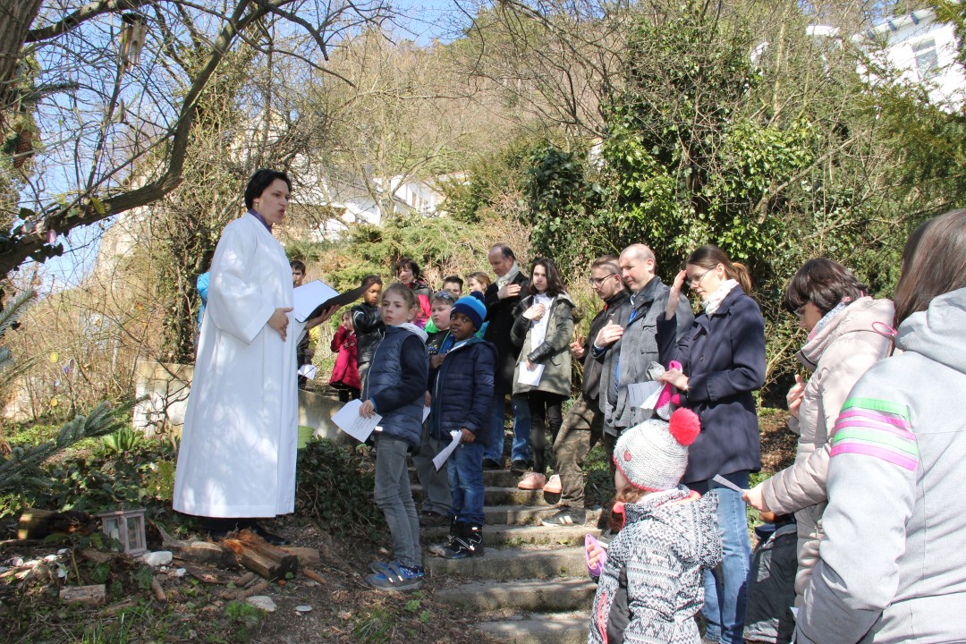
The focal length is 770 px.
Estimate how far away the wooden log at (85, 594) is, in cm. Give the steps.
Edge pixels: (59, 597), (106, 594)
True size ≈ 22.2 cm
Apparent size = sqrt((106 - 59)^2 + (597 - 594)^2) = 47 px
Distance from the camera = focal length * true size / apparent size = 770 * 22.2 / 47 = 363.7 cm
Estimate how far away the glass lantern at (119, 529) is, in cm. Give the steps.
Edge pixels: (102, 532), (145, 532)
True size ≈ 23.1 cm
Apparent size = 145 - 102 = 43 px
Distance from the camera = focal length * true size / apparent size = 770 * 23.1 / 43 = 413.7 cm
